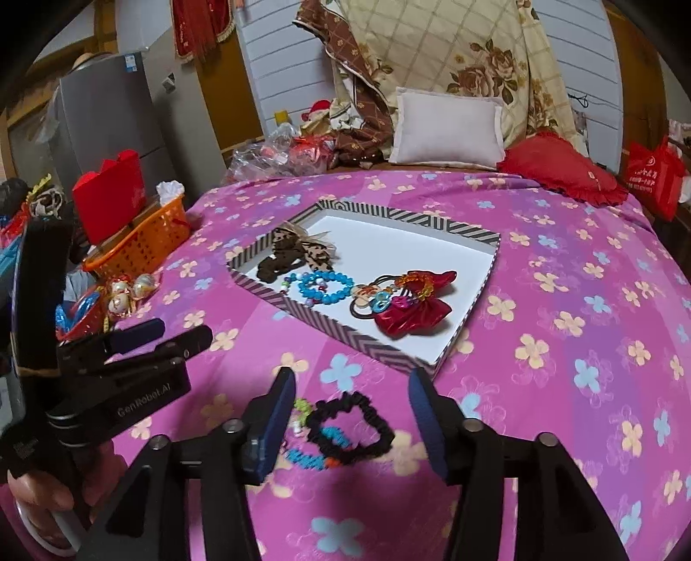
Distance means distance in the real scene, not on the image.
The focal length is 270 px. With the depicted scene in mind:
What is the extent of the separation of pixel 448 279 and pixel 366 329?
0.10 m

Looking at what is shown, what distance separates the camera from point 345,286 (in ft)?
1.10

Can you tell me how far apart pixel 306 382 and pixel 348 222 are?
0.31m

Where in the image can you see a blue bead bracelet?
(324,287)

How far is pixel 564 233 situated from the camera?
0.35 meters

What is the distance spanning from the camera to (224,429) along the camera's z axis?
7.3 cm

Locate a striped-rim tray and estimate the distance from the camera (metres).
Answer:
(380, 345), 0.220 metres

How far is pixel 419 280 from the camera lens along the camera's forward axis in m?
0.29

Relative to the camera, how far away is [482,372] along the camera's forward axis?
0.709 feet

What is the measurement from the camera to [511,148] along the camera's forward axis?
2.195ft

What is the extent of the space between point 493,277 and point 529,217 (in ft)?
0.75

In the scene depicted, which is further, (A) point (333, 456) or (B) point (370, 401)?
(B) point (370, 401)

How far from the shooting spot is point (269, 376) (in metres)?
0.26

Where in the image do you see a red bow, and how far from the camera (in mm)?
[410,311], 252 mm

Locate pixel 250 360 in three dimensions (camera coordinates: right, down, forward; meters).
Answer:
(-0.107, 0.060, 0.277)

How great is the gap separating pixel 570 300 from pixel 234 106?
1.57 metres

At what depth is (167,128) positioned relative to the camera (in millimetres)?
1196

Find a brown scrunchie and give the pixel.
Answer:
[298, 250]

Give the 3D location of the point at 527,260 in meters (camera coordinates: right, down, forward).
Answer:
(0.256, -0.065, 0.312)

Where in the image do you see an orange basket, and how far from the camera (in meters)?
(143, 250), 0.481 meters

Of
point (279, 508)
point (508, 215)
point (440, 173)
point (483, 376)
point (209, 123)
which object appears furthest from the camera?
point (209, 123)

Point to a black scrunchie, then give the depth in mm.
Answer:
(354, 427), 205 mm

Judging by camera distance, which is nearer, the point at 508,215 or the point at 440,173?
the point at 508,215
